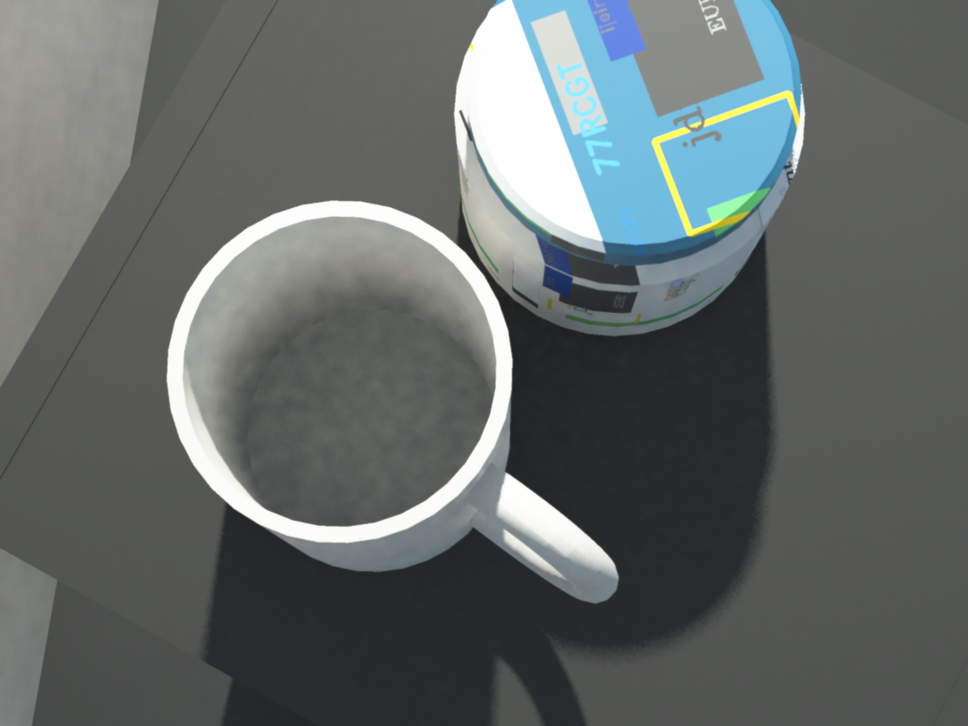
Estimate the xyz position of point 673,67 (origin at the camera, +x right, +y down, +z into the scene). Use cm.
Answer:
(4.0, -6.3, 45.5)

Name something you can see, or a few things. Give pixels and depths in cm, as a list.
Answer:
- mug [362,397]: 53.7 cm

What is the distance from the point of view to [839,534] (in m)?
0.535

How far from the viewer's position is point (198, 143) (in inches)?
21.70

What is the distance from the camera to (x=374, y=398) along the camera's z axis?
0.537 meters

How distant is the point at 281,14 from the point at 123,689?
0.729m

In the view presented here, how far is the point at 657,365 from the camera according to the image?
542 millimetres

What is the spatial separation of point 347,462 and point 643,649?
8.7cm

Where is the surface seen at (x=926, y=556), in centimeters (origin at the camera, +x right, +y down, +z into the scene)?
(11.1, 4.8, 53.4)

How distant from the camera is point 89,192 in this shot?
1164 millimetres

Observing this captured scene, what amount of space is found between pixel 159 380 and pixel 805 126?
0.178 metres

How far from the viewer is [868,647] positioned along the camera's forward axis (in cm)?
53.1

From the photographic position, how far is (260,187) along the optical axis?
1.802ft

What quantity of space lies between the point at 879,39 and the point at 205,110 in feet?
2.583

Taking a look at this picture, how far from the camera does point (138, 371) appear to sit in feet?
1.780
